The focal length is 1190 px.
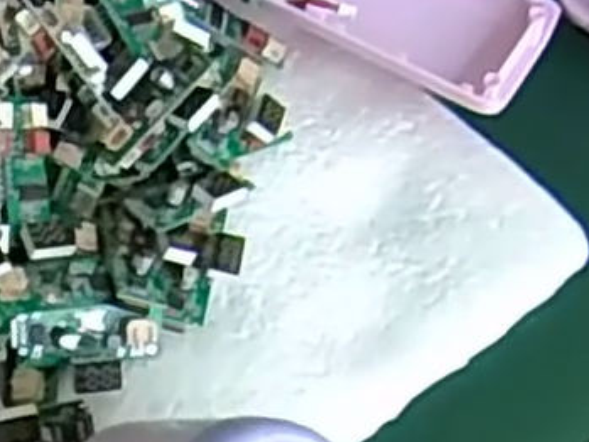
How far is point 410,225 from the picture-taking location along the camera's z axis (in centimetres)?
33.8

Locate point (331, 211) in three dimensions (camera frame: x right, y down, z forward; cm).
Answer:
(1.0, -0.3, 33.9)

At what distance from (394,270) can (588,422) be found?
0.062 metres

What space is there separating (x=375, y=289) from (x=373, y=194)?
0.030 metres

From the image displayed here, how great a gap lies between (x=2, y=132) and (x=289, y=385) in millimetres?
98

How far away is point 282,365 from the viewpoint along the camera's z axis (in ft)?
1.024

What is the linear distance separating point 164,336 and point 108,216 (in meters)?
0.036

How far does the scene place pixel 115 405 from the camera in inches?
11.87

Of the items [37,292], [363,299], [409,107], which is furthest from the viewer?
[409,107]

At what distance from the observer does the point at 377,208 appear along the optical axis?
34.1 cm

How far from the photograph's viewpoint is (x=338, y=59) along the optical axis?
1.218 ft

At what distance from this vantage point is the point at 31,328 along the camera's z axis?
29.6cm

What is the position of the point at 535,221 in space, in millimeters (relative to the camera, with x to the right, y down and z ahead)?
(66, 0, 340)

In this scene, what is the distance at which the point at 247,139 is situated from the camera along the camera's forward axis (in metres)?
0.337

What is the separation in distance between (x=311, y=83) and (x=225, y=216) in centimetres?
5.8

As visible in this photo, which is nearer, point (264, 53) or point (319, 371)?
point (319, 371)

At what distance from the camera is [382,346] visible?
1.044ft

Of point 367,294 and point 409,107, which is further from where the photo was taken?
point 409,107

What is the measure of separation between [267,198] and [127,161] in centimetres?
4.5

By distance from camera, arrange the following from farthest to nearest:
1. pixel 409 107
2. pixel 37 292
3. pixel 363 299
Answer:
pixel 409 107, pixel 363 299, pixel 37 292

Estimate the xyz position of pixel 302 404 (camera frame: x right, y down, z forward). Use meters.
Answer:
(0.002, 0.047, 0.308)

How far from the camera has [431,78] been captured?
0.336 metres
